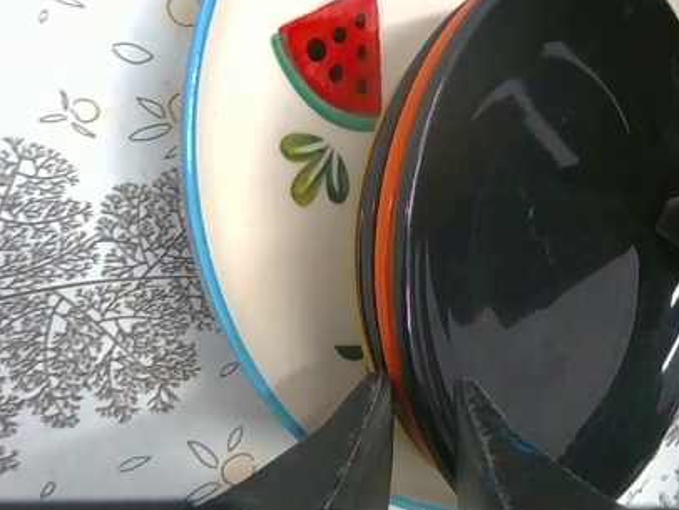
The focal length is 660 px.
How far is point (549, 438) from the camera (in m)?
0.185
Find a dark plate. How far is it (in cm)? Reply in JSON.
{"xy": [562, 122], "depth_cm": 17.8}
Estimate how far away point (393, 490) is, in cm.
16.2
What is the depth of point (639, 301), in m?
0.210
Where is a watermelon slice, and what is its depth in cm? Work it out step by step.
Location: (328, 52)
Opposite edges: (318, 9), (370, 129)
Size in pixels = √((370 − 318)² + (129 − 9)²) = 131 px
Real size ≈ 3.1 cm
Distance = focal length × real size ÷ size in pixels = 660 × 3.1 ÷ 131 = 15.6 cm
